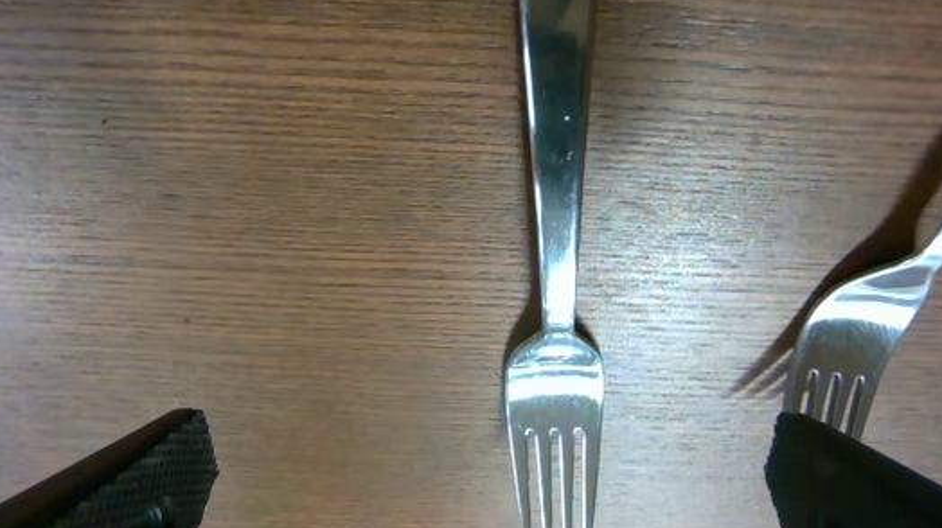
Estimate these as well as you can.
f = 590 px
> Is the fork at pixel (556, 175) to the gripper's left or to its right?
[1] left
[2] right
2
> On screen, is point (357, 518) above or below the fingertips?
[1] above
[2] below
2
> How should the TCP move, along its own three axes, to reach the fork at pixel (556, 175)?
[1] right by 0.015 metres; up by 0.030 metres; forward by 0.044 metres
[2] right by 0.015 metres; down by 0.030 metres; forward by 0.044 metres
1
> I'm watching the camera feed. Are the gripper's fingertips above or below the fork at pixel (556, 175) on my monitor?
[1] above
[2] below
2
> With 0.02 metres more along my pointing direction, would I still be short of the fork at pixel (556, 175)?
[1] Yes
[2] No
1
